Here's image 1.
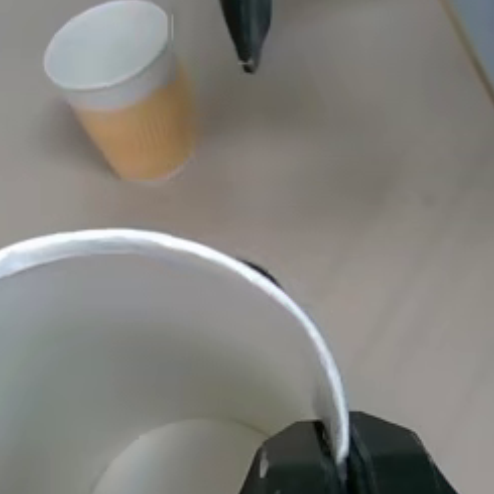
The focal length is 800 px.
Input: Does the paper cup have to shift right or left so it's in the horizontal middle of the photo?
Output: right
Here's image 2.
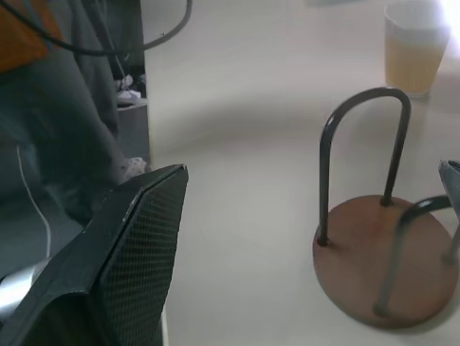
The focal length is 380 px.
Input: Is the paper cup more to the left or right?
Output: right
